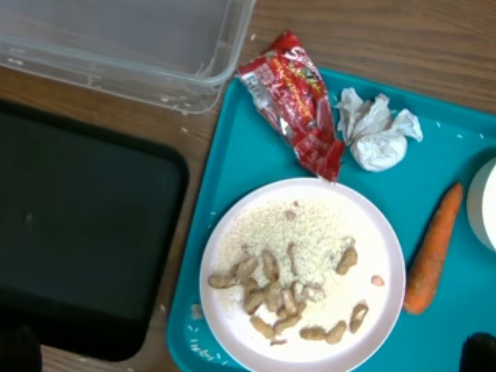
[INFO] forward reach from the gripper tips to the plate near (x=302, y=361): 22.7 centimeters
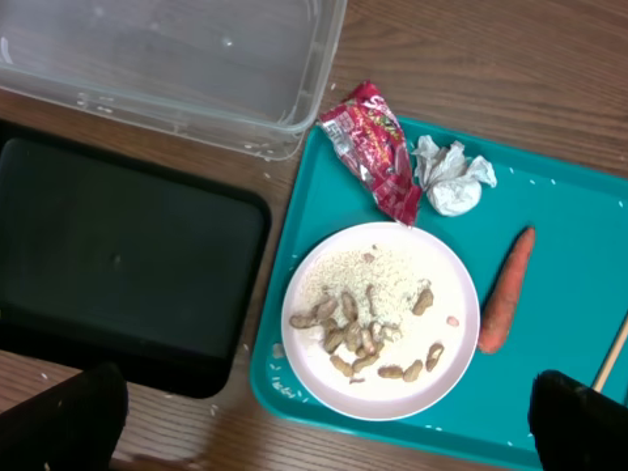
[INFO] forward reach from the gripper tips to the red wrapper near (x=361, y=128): 31.8 centimeters
